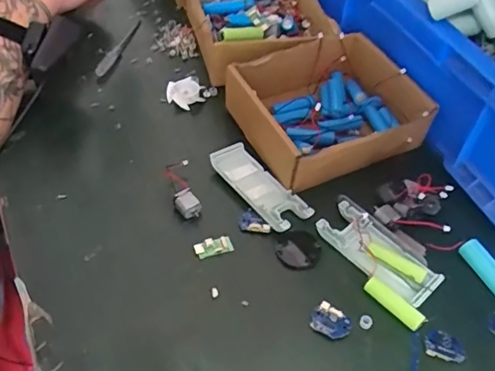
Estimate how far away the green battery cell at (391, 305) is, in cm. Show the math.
Endpoints: (367, 281), (420, 325)
True size ≈ 5.4 cm
Apparent size = √((420 - 367)² + (325 - 281)²) = 69 px
Focal length ≈ 510 px
Distance = focal length · true size / apparent size = 510 · 5.4 / 69 = 39.9 cm
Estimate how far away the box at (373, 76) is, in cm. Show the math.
Endpoints: (241, 131), (405, 69)
True size ≈ 17.6 cm
Apparent size = √((405 - 241)² + (131 - 69)²) = 175 px
Distance = focal length · true size / apparent size = 510 · 17.6 / 175 = 51.3 cm
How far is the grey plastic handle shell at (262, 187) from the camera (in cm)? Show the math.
Endpoints: (211, 153), (290, 227)
True size ≈ 9.9 cm
Apparent size = √((290 - 211)² + (227 - 153)²) = 108 px
Distance = focal length · true size / apparent size = 510 · 9.9 / 108 = 46.8 cm
